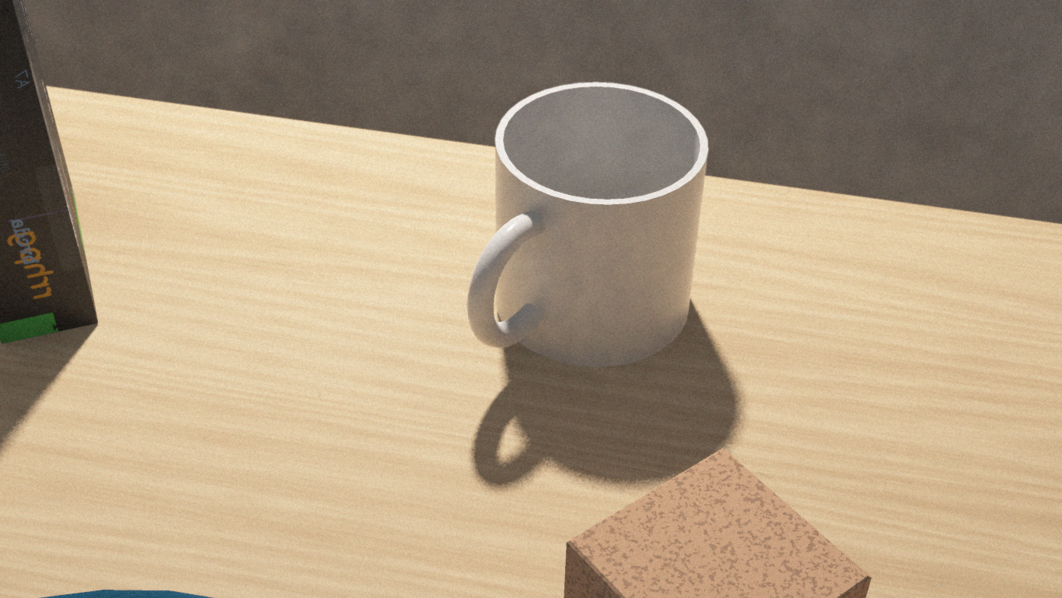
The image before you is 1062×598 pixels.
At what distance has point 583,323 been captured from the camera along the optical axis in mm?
534

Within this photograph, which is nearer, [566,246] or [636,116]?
[566,246]

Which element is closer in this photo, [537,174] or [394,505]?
[394,505]

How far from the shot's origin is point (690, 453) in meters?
0.515

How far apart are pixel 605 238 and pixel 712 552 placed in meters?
0.154

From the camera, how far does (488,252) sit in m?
0.496

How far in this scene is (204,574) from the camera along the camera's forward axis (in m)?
0.470

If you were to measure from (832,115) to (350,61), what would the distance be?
1.139ft

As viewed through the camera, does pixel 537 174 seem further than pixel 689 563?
Yes

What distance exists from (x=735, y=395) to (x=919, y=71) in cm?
44.4

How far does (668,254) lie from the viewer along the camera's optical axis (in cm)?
52.3

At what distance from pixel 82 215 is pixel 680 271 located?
27.8 centimetres

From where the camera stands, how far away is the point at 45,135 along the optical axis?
0.502 meters

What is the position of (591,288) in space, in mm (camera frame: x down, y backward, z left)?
(-4, -522, -23)

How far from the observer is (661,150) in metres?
0.562

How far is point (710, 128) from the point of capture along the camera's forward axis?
0.962m

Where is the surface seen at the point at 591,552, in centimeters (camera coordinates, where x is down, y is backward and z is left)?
(7.2, -38.5, -1.7)

